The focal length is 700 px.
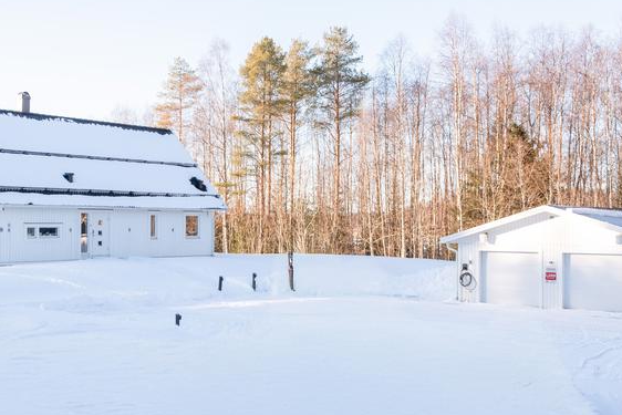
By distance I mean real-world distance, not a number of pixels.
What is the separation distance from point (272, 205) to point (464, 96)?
13901mm

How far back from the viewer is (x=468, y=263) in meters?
23.1

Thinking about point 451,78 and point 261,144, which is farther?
point 261,144

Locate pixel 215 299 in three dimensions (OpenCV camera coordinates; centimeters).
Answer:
(-303, 291, 2239)

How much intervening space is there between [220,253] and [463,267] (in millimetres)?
15981

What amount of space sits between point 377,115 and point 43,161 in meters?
21.4

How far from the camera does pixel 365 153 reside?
44537mm

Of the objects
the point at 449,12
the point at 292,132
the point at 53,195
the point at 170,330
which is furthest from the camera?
the point at 292,132

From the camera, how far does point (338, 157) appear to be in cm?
3887

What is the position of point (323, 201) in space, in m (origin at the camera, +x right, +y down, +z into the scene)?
(0.85, -0.37, 45.41)

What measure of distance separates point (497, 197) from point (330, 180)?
645 inches

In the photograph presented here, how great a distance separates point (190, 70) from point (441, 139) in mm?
17685

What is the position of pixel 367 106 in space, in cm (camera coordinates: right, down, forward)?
(373, -657, 4521)

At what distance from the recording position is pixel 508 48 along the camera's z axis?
121 feet

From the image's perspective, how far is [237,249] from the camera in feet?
140

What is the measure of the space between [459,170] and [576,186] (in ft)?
24.6

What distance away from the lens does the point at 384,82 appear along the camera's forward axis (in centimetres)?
4277

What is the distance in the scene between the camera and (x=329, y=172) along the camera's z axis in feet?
155

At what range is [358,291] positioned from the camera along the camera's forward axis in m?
25.4

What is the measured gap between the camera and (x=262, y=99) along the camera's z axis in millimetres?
42183

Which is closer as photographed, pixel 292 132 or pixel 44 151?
pixel 44 151

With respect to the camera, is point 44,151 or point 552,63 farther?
point 552,63

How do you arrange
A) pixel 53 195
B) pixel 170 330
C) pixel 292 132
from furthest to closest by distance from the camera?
pixel 292 132 → pixel 53 195 → pixel 170 330
